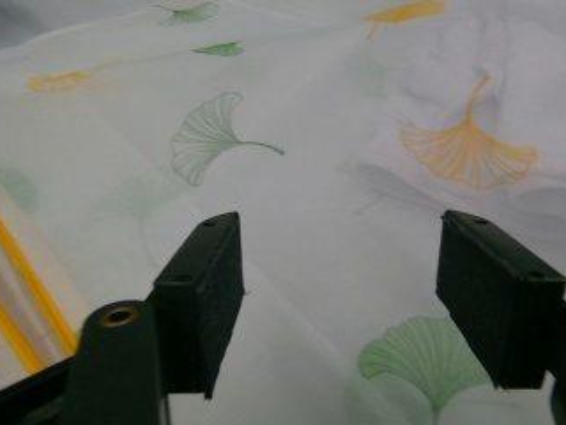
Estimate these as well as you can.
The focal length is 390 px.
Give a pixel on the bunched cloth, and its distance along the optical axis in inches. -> (503,133), 6.4 in
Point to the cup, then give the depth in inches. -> No cup in view, so I can't say.
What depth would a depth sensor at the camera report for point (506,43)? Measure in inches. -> approx. 7.9 in
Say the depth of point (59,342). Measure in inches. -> approx. 6.1 in
